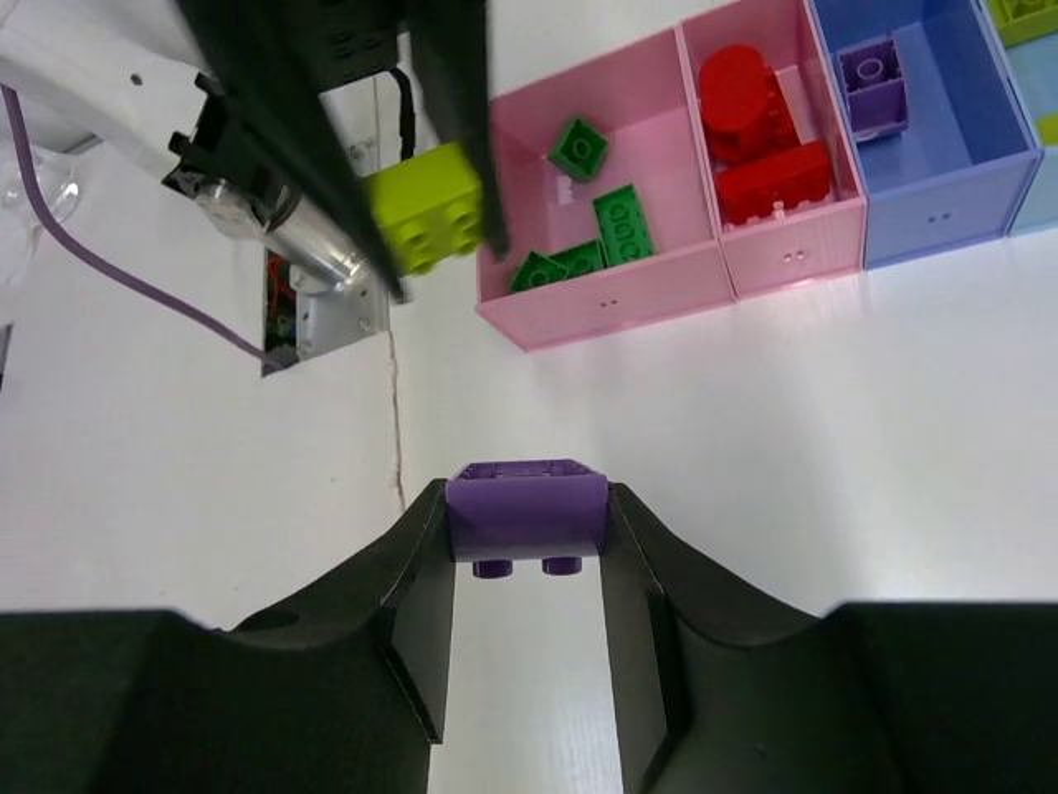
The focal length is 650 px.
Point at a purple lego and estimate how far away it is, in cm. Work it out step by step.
Pixel: (876, 95)
Edge pixels: (865, 44), (884, 137)
Size in pixels = sqrt((884 - 865)**2 + (137 - 44)**2) = 95 px
Actual size ~ 5.6 cm
Depth = focal length * actual size / size in pixels = 650 * 5.6 / 95 = 38.3 cm
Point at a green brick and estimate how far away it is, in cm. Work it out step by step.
Pixel: (619, 210)
Edge pixels: (601, 230), (644, 219)
Size in pixels = sqrt((644 - 601)**2 + (230 - 219)**2) = 44 px
Actual size ~ 3.0 cm
Depth = focal length * actual size / size in pixels = 650 * 3.0 / 44 = 44.3 cm
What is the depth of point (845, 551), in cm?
34.6
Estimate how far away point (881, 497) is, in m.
0.347
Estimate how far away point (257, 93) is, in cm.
16.4
